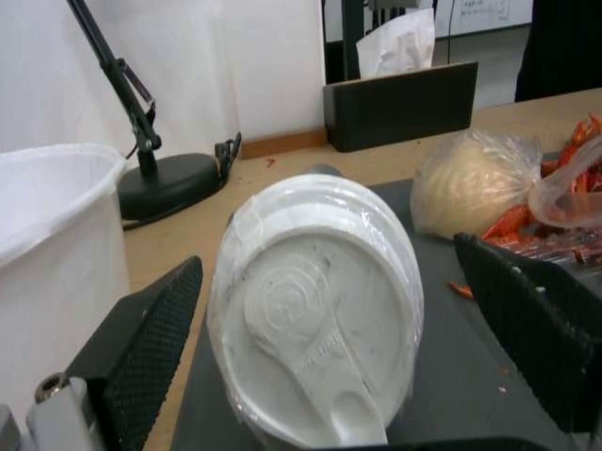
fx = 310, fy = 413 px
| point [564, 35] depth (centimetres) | 73.6 |
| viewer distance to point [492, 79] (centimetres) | 257.2 |
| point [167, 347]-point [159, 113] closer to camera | point [167, 347] |
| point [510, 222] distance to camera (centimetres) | 21.8 |
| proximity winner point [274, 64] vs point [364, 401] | point [364, 401] |
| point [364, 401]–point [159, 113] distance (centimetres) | 55.5 |
